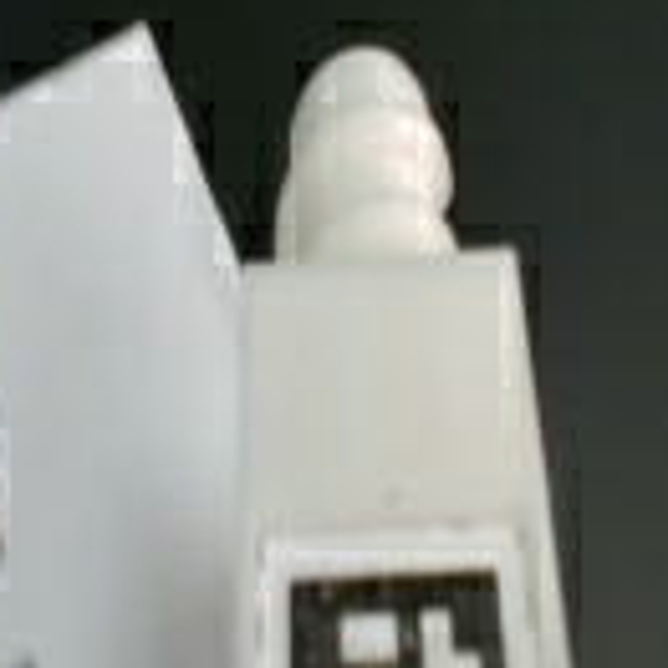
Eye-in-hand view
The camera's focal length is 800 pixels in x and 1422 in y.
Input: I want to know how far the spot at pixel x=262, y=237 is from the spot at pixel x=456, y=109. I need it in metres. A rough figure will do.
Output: Around 0.05 m, point to point.
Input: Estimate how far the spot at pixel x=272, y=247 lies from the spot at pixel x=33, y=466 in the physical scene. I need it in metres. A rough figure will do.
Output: approx 0.05 m
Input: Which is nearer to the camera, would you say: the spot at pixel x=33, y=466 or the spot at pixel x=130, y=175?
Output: The spot at pixel x=33, y=466, by the look of it.
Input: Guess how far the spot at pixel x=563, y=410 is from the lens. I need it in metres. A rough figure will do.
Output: Roughly 0.15 m from the viewpoint.
